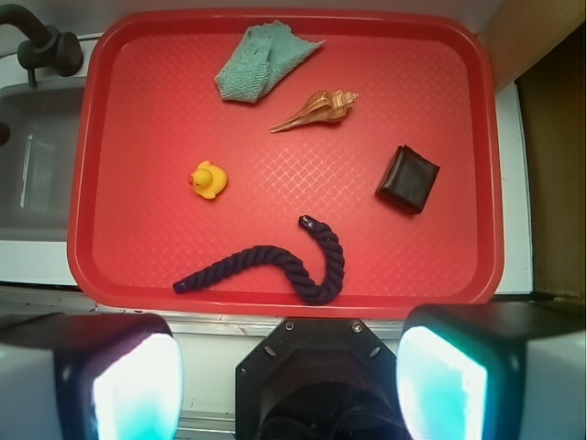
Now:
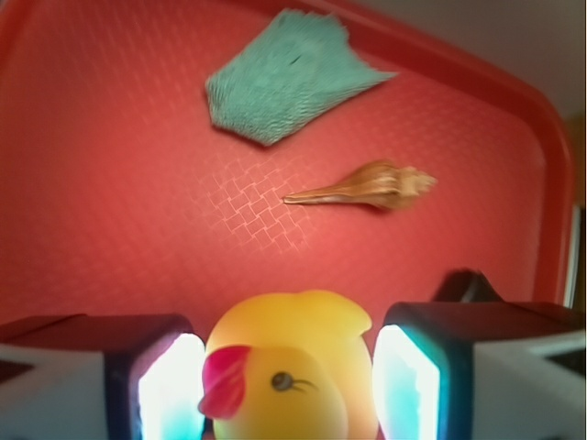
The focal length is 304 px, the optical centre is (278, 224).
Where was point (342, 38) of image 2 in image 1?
[288, 31]
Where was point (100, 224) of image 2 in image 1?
[174, 164]
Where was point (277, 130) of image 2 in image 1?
[254, 91]
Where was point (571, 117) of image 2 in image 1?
[483, 26]
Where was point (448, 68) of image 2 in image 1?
[364, 25]
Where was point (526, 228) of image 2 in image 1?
[458, 115]
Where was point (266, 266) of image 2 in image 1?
[266, 170]
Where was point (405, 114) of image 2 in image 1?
[340, 63]
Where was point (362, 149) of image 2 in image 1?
[314, 92]
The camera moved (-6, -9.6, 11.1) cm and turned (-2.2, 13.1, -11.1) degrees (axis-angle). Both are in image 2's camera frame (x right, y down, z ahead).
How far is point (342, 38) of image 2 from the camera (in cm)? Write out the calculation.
In image 1: (288, 31)
Lens distortion: too large to triangulate
Depth: about 18.5 cm
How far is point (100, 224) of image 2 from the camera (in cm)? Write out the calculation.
In image 1: (174, 164)
Lens distortion: small
Without the rotation = (174, 164) rotated by (2.2, -13.1, 11.1) degrees = (104, 116)
Disparity in y = 116 - 224 = -108 px
Pixels from centre = 116 - 224 = -108 px
Depth = (focal length * move down - pixels from centre * move ahead) / disparity = (304 * (-9.6) - (-108) * 11.1) / (-108) = (-2918.4 - (-1198.8)) / (-108) = -1719.6 / (-108) = 15.9 cm
